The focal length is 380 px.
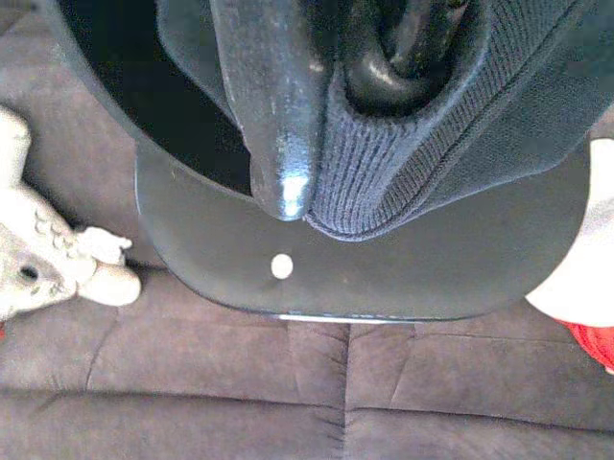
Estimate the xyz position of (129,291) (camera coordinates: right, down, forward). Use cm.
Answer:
(-39.4, 13.0, 85.2)

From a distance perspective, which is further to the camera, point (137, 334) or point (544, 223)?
point (137, 334)

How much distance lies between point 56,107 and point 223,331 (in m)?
0.540

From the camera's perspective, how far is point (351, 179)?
70 mm

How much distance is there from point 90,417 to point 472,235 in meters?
0.914

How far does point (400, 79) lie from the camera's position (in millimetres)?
60

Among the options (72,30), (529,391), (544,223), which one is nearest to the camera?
(72,30)

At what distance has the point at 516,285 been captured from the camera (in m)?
0.321

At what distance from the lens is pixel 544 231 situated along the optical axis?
0.314 meters

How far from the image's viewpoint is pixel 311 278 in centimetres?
33.9

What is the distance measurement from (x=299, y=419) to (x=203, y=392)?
0.743 feet

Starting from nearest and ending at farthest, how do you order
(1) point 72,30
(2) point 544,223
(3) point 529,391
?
(1) point 72,30
(2) point 544,223
(3) point 529,391

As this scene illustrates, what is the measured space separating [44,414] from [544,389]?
1106mm

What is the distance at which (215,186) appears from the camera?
0.299 m

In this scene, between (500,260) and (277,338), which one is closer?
(500,260)

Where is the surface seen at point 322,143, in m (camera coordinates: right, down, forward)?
(0.003, -0.015, 0.064)

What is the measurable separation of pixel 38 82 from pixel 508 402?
1056 millimetres

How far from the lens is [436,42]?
0.197ft

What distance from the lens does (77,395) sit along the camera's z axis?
2.830ft

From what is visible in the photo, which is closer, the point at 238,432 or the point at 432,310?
the point at 432,310

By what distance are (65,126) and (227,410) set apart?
2.153 feet

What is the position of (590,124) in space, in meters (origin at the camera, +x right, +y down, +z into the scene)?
(0.090, -0.035, 0.118)

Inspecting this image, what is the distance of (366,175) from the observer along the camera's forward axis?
2.70 inches
